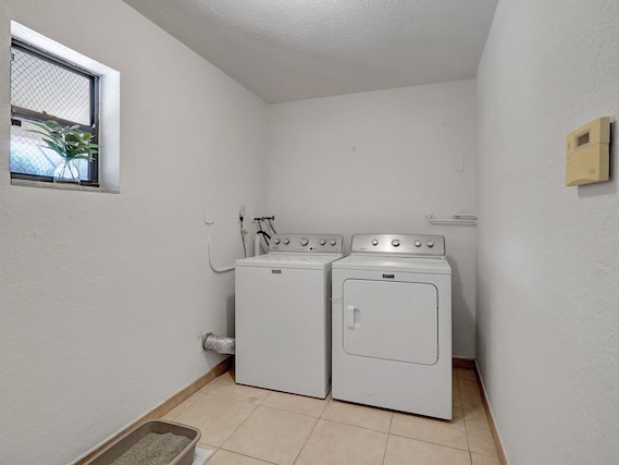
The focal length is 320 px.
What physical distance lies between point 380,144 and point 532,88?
5.73 feet

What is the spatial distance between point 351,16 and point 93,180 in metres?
1.67

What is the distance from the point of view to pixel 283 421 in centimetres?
188

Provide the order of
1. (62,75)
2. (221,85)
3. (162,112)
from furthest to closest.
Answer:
(221,85) > (162,112) > (62,75)

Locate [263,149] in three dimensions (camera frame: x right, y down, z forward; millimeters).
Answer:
(-440, -804, 3105)

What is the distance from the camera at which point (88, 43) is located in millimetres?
1531

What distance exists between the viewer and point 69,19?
1442mm

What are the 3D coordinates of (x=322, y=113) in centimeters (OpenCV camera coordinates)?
(13, -111, 298)

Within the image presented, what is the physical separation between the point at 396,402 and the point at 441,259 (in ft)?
3.36

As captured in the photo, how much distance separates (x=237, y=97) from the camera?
2.69 meters

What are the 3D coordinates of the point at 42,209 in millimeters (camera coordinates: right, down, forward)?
(-1108, -95, 1354)

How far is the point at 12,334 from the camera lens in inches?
49.6

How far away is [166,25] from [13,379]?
1.92 m

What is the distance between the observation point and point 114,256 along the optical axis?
166 cm

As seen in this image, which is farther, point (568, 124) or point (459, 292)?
point (459, 292)

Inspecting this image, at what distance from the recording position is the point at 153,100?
1896mm

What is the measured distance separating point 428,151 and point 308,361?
6.29ft

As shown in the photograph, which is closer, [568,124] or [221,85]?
[568,124]

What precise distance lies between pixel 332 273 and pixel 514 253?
3.49 ft

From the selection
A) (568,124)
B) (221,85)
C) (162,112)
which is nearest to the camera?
(568,124)

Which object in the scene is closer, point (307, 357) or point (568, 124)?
point (568, 124)

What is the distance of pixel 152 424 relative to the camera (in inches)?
68.6

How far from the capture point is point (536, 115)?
1.04 m
